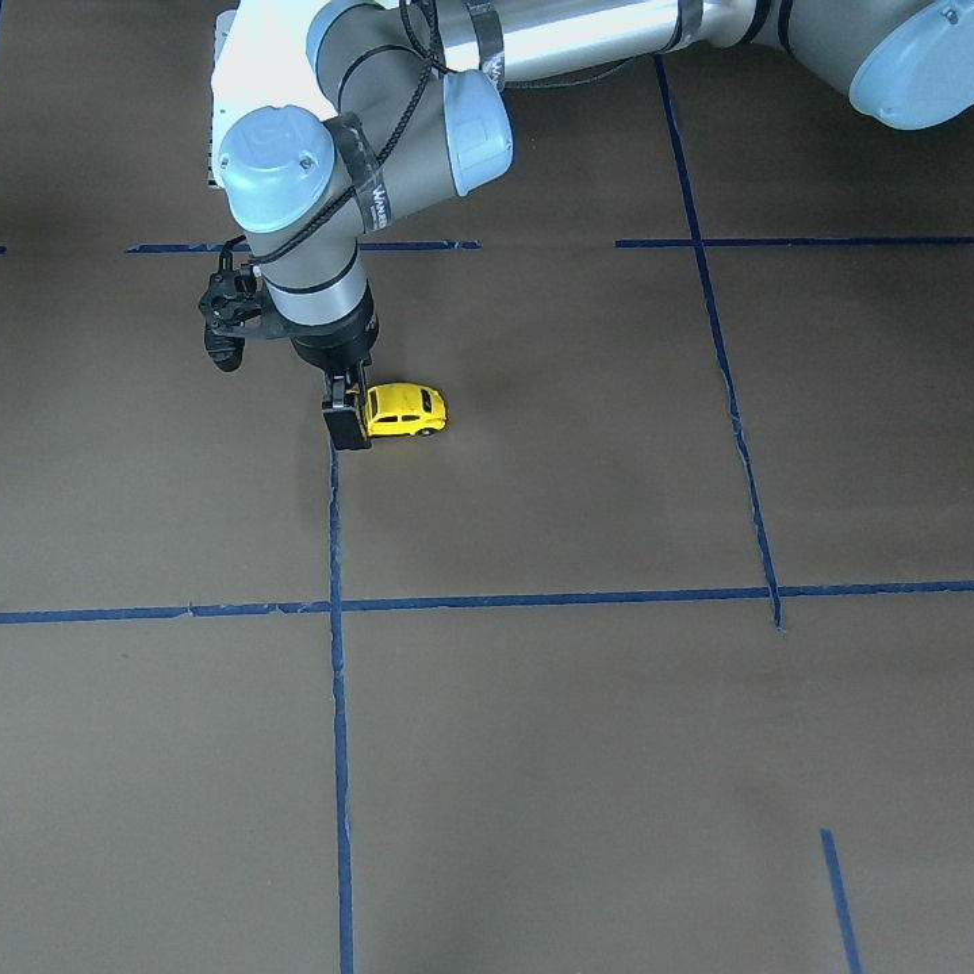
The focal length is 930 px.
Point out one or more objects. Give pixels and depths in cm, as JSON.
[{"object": "yellow beetle toy car", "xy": [390, 409], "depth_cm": 87.3}]
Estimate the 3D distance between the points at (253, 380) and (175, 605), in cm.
23.9
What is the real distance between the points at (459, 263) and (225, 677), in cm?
49.3
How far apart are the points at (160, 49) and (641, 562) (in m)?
0.812
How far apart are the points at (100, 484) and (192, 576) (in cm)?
13.0
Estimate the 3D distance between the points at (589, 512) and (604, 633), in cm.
11.9
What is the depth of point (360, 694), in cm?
80.5
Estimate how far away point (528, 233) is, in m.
1.014
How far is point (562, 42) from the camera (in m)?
0.733
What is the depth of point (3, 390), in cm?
90.9
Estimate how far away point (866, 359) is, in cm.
96.7
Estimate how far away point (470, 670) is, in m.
0.816
